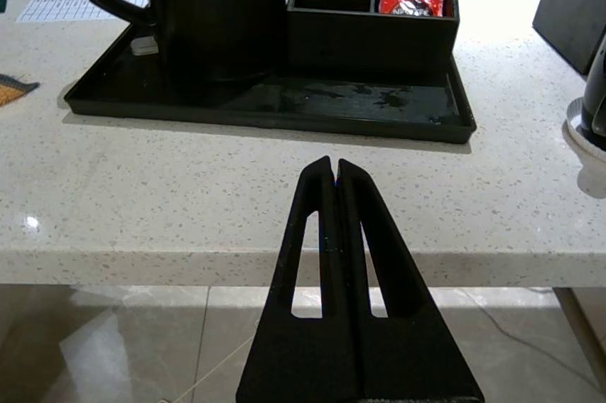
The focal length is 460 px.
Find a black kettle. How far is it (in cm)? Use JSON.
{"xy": [213, 14], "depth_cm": 41.8}
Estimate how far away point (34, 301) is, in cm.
126.6
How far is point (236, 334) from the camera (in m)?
1.208
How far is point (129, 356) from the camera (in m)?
1.167
